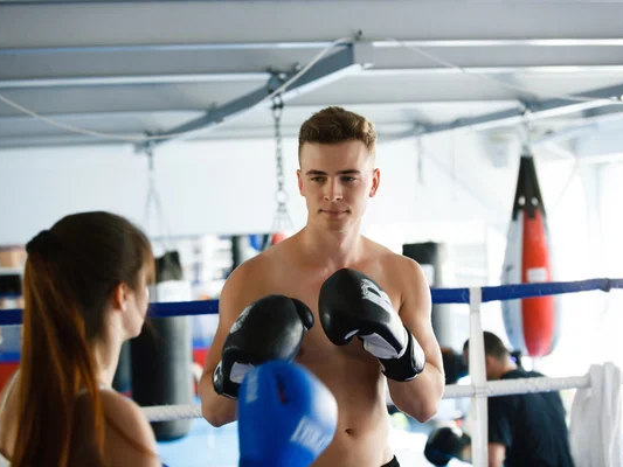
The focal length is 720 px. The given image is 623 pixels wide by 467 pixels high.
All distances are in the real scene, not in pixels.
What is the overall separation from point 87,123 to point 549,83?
3.41 metres

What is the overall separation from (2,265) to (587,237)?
6.44 m

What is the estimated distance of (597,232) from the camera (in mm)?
8151

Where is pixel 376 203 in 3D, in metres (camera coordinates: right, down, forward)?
(0.73, -0.33, 8.01)

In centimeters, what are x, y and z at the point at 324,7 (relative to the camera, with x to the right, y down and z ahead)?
(5, -90, 287)

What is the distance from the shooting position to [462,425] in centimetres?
413

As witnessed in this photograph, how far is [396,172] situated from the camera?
26.5 ft

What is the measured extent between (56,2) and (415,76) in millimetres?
2627

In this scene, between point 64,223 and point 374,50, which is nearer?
point 64,223

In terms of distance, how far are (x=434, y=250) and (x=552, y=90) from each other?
174 cm

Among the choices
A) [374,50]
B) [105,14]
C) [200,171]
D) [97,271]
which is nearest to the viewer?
[97,271]

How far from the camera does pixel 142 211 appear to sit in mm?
7750

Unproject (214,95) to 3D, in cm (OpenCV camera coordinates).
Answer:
(-62, -88, 459)

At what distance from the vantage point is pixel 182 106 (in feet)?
14.9

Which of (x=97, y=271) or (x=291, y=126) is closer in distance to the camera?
(x=97, y=271)

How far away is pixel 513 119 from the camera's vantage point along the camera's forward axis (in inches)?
191

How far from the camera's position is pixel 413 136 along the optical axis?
20.7ft

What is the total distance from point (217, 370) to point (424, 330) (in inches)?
18.5

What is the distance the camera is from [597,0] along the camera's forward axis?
308cm

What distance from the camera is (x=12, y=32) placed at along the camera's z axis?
274cm

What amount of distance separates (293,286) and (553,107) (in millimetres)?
3291

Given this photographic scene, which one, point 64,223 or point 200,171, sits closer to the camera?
point 64,223

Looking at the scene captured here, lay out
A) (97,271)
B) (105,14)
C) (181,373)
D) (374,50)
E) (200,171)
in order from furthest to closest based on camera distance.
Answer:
(200,171)
(181,373)
(374,50)
(105,14)
(97,271)
